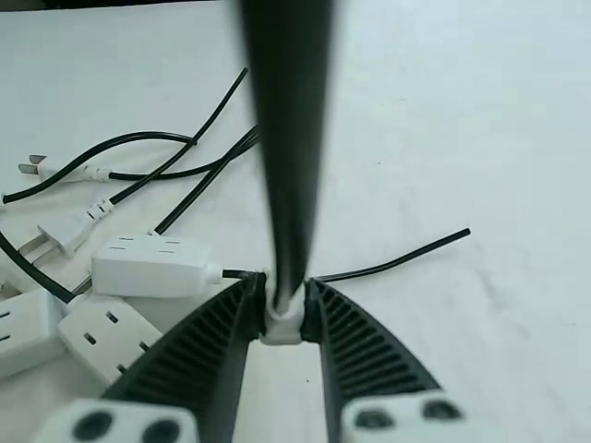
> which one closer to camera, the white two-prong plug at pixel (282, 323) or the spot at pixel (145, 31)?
Closer: the white two-prong plug at pixel (282, 323)
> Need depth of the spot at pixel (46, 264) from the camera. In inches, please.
The camera is 9.1 in from the spot at pixel (46, 264).
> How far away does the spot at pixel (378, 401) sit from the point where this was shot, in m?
The depth is 0.078 m.
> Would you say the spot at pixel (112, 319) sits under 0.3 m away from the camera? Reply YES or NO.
YES
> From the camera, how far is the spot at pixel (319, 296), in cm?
I'd estimate 12.2 cm.
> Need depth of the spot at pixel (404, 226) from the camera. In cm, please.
The spot at pixel (404, 226) sits about 24.2 cm away.
